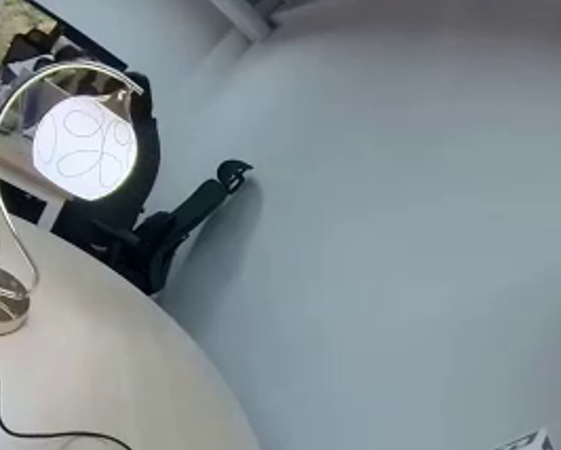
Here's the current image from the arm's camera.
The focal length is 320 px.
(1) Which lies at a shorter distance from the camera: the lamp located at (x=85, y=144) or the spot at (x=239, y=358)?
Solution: Of the lamp located at (x=85, y=144) and the spot at (x=239, y=358), the camera is closer to the lamp located at (x=85, y=144).
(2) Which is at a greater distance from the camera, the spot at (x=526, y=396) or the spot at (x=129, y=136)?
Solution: Given the spot at (x=526, y=396) and the spot at (x=129, y=136), the farther one from the lens is the spot at (x=526, y=396).
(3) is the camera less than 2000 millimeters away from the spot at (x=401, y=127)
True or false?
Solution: true
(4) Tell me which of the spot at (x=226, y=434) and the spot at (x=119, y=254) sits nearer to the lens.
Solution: Looking at the spot at (x=226, y=434) and the spot at (x=119, y=254), the camera sits closer to the spot at (x=226, y=434).
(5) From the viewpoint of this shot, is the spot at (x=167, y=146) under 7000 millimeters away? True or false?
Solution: true
